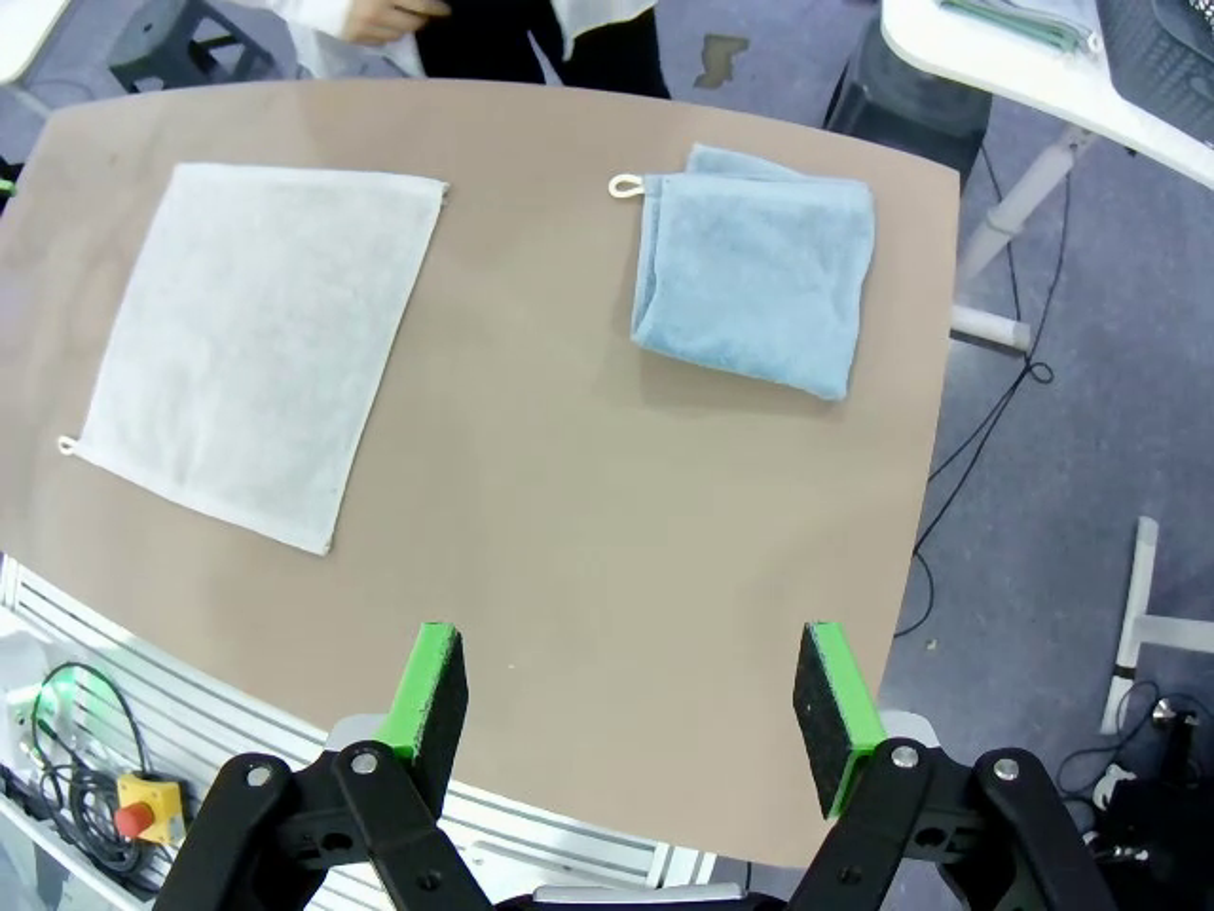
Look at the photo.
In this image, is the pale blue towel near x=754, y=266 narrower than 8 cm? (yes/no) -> No.
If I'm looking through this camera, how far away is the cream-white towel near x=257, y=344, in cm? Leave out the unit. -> 56.3
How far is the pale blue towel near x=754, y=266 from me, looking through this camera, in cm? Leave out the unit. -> 49.9
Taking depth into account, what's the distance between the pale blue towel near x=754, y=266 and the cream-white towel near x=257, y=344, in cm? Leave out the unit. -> 43.8
